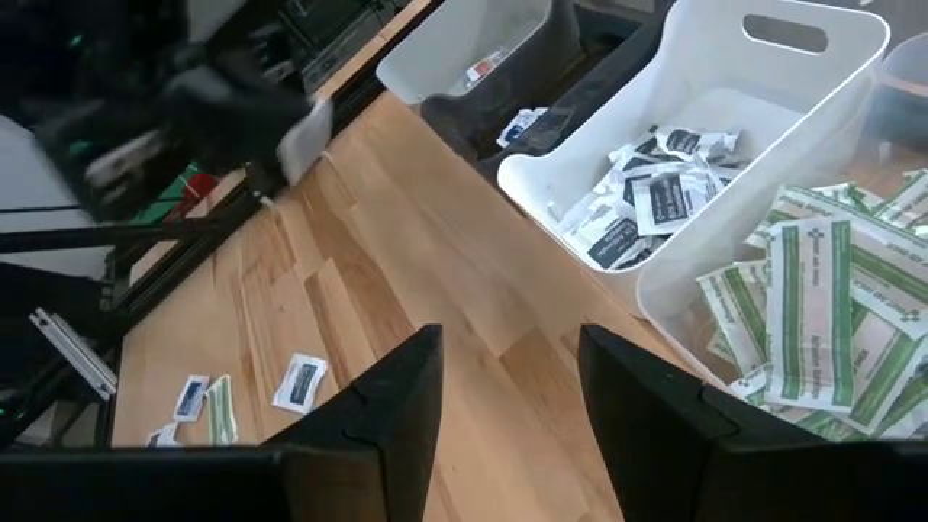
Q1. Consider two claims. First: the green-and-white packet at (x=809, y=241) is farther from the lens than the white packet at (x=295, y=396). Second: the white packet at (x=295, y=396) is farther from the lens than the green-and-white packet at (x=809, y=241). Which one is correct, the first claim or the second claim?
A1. the second claim

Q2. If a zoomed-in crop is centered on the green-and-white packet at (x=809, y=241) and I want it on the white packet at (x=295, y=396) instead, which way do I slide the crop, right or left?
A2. left

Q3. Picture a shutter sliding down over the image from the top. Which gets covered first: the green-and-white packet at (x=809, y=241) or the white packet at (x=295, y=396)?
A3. the green-and-white packet

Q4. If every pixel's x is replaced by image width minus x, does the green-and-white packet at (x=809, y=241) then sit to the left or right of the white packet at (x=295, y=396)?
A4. left

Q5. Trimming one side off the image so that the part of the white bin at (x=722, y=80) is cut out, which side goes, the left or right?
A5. right

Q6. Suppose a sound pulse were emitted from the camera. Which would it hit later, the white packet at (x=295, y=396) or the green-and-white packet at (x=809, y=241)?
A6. the white packet

